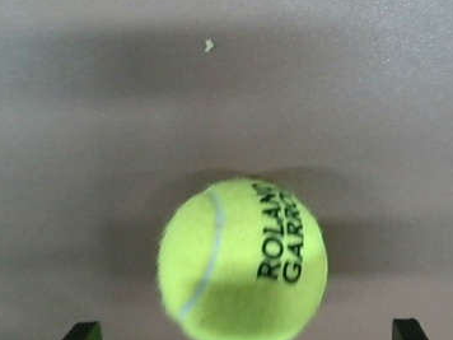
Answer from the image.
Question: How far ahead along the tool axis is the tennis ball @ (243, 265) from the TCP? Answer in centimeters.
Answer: 0.6

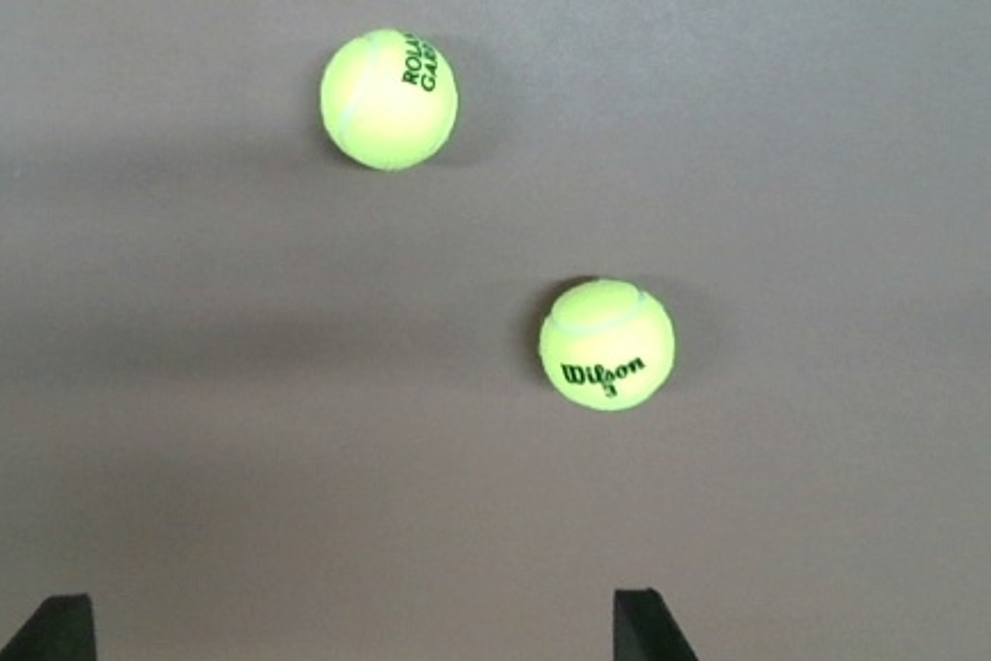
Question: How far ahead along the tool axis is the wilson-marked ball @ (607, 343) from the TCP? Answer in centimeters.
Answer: 26.9

